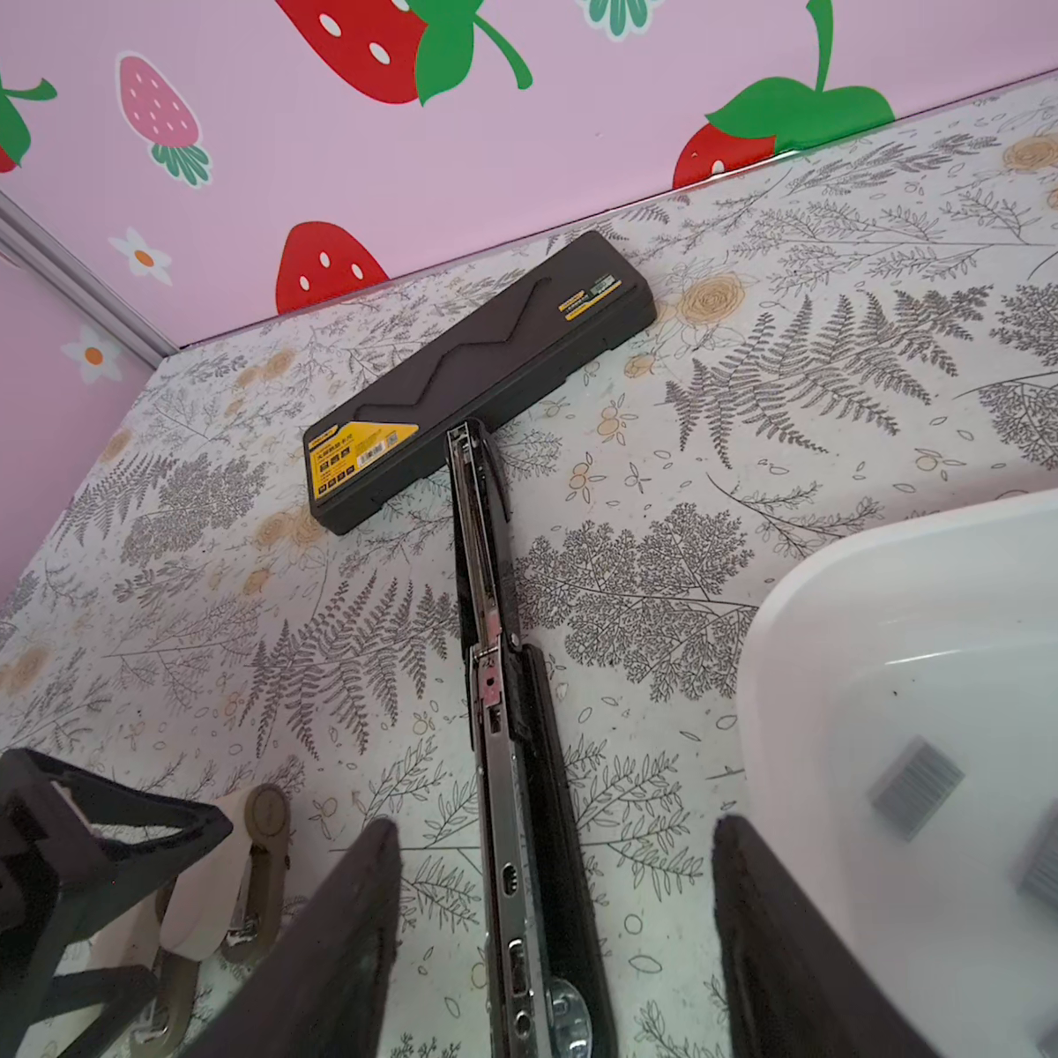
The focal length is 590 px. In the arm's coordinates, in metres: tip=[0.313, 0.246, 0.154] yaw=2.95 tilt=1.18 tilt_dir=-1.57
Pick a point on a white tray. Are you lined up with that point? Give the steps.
White tray: pixel (1004, 567)
Spot straight below the gripper: (732, 936)
Offset right in the image ~ 0.105 m
Offset up in the image ~ 0.076 m
Image right, in the arm's axes = (cos(yaw), sin(yaw)) = (cos(2.95), sin(2.95)) = (-0.982, 0.190)
Image up, in the arm's axes = (-sin(yaw), cos(yaw)) = (-0.190, -0.982)
Move = offset right * image right + offset up * image up = 0.105 * (-0.982, 0.190) + 0.076 * (-0.190, -0.982) = (-0.118, -0.055) m
Target = tip + move = (0.313, 0.246) + (-0.118, -0.055) = (0.195, 0.191) m
Distance to move = sqrt((-0.118)**2 + (-0.055)**2) = 0.130 m
Lined up (within 0.02 m)? 0.130 >= 0.02, so no
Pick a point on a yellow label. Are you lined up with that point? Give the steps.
Yellow label: pixel (356, 452)
Spot straight below the gripper: (732, 936)
Offset right in the image ~ -0.187 m
Offset up in the image ~ 0.251 m
Image right, in the arm's axes = (cos(yaw), sin(yaw)) = (cos(2.95), sin(2.95)) = (-0.982, 0.190)
Image up, in the arm's axes = (-sin(yaw), cos(yaw)) = (-0.190, -0.982)
Move = offset right * image right + offset up * image up = -0.187 * (-0.982, 0.190) + 0.251 * (-0.190, -0.982) = (0.136, -0.282) m
Target = tip + move = (0.313, 0.246) + (0.136, -0.282) = (0.449, -0.036) m
Distance to move = sqrt(0.136**2 + (-0.282)**2) = 0.313 m
Lined up (within 0.02 m)? 0.313 >= 0.02, so no
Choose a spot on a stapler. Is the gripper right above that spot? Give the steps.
Stapler: pixel (499, 733)
Spot straight below the gripper: (732, 936)
Offset right in the image ~ -0.075 m
Offset up in the image ~ 0.065 m
Image right, in the arm's axes = (cos(yaw), sin(yaw)) = (cos(2.95), sin(2.95)) = (-0.982, 0.190)
Image up, in the arm's axes = (-sin(yaw), cos(yaw)) = (-0.190, -0.982)
Move = offset right * image right + offset up * image up = -0.075 * (-0.982, 0.190) + 0.065 * (-0.190, -0.982) = (0.061, -0.078) m
Target = tip + move = (0.313, 0.246) + (0.061, -0.078) = (0.374, 0.168) m
Distance to move = sqrt(0.061**2 + (-0.078)**2) = 0.099 m
Lined up (within 0.02 m)? 0.099 >= 0.02, so no
